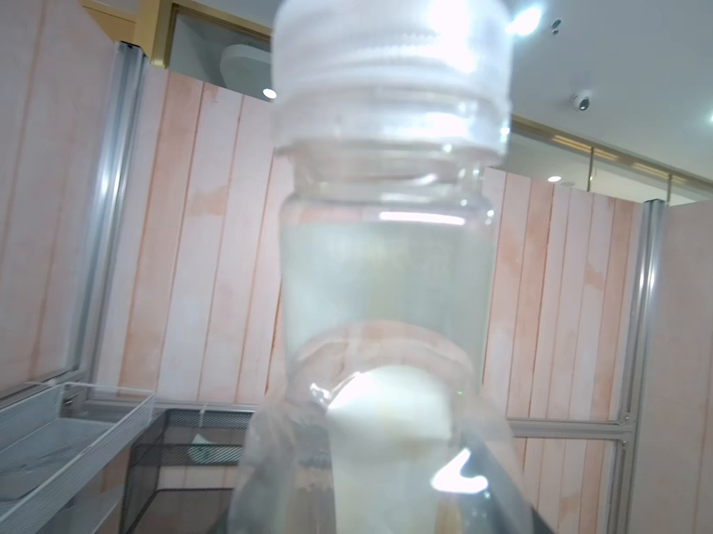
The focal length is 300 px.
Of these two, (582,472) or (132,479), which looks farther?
(582,472)

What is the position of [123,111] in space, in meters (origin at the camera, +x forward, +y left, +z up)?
(0.524, 0.379, 0.239)

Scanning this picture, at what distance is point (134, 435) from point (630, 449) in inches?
42.27

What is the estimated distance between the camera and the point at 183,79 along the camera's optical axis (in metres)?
0.571

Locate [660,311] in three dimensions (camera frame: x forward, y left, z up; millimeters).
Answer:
(711, -775, -106)

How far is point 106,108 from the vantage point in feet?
1.681

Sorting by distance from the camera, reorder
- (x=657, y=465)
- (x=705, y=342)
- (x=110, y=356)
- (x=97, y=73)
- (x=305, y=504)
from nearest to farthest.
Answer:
(x=305, y=504) → (x=97, y=73) → (x=110, y=356) → (x=705, y=342) → (x=657, y=465)

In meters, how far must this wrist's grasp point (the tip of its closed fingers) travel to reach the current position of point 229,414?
0.531

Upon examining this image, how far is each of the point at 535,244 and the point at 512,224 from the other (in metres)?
0.079

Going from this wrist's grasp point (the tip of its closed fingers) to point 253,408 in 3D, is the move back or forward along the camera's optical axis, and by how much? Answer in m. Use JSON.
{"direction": "forward", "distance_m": 0.463}

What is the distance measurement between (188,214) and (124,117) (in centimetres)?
16.6

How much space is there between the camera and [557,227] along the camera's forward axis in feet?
2.396

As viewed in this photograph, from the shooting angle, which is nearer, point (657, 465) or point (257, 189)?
point (257, 189)

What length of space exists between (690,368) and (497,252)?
50.1 cm

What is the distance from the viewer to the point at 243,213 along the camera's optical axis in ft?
1.942

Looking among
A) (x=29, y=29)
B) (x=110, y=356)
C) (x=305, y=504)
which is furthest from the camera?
(x=110, y=356)

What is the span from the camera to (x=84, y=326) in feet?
1.647

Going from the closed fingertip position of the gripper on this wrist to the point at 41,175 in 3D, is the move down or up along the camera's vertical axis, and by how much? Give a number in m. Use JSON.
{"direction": "up", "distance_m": 0.165}

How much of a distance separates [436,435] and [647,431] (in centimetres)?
99.7

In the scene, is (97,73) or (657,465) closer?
(97,73)

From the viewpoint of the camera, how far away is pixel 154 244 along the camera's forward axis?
55.6 cm

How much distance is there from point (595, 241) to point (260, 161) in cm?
82.9

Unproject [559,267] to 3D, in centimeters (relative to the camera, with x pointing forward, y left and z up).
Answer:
(72.9, -51.9, -0.2)

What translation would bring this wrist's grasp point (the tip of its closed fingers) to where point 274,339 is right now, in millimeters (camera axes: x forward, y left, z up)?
(507, 164, -81)

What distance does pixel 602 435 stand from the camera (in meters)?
0.700

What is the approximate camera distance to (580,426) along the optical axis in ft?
2.243

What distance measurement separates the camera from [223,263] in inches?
22.91
